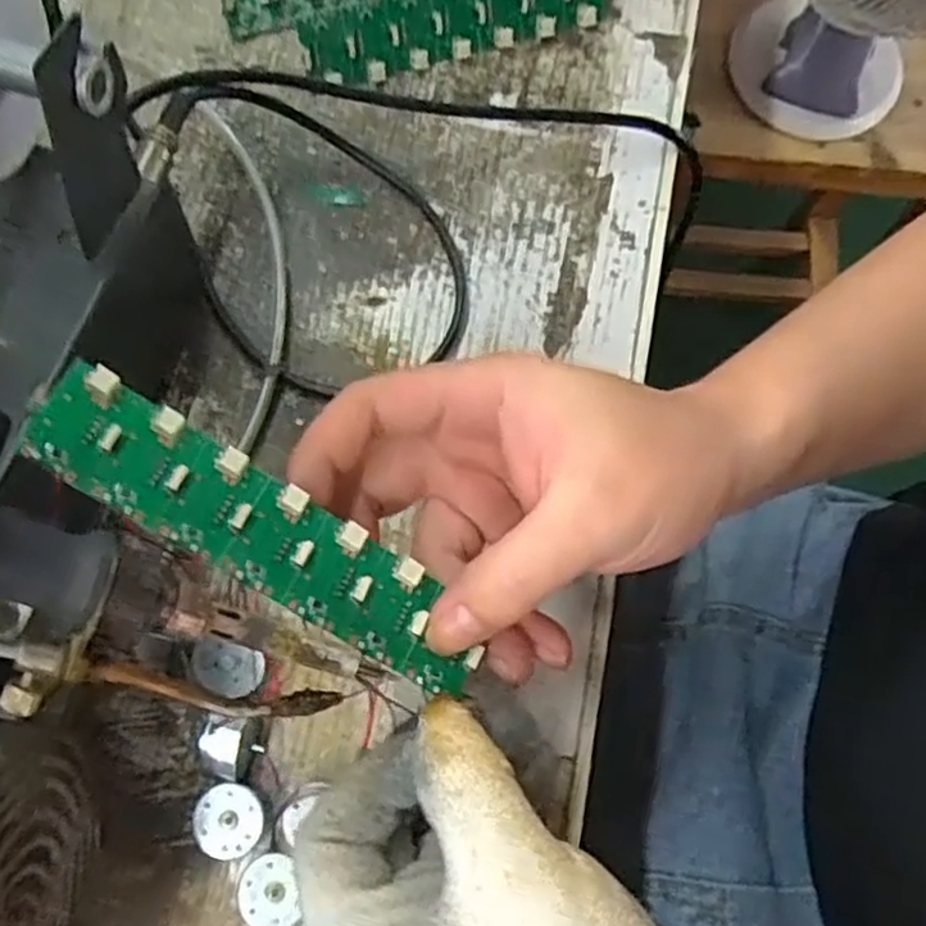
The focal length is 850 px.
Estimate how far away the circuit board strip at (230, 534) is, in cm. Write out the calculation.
Edges: (40, 397), (475, 669)
Actual size ≈ 14.3 cm
Apparent size = √((475 - 40)² + (669 - 397)²) = 513 px
Depth = focal length · actual size / apparent size = 850 · 14.3 / 513 = 23.7 cm
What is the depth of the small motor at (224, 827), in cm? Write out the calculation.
Edges: (228, 782), (228, 863)
Actual size ≈ 2.7 cm
Apparent size = 863 - 782 = 81 px
Depth = focal length · actual size / apparent size = 850 · 2.7 / 81 = 28.3 cm
